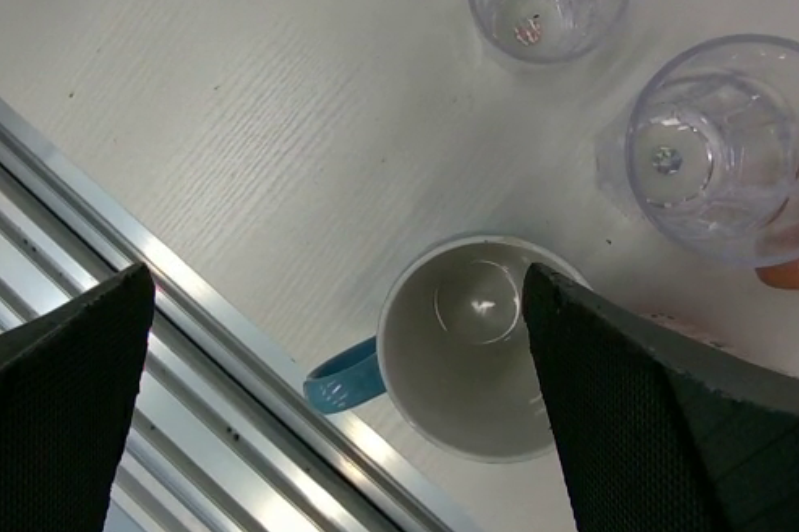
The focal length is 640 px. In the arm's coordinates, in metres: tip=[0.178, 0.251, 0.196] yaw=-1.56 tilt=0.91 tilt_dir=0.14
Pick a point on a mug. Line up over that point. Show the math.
Mug: pixel (449, 349)
Where the gripper would land: (396, 241)
Offset right in the image ≈ 0.027 m
Offset up in the image ≈ -0.051 m
Image right, in the arm's axes = (cos(yaw), sin(yaw)) = (cos(-1.56), sin(-1.56)) = (0.011, -1.000)
Image up, in the arm's axes = (-sin(yaw), cos(yaw)) = (1.000, 0.011)
Move = offset right × image right + offset up × image up = 0.027 × (0.011, -1.000) + (-0.051) × (1.000, 0.011) = (-0.051, -0.028) m
Goal = tip + move = (0.178, 0.251) + (-0.051, -0.028) = (0.127, 0.223) m
Distance to move = √((-0.051)² + (-0.028)²) = 0.058 m
Lined up before the move (within 0.02 m)? 0.058 ≥ 0.02, so no
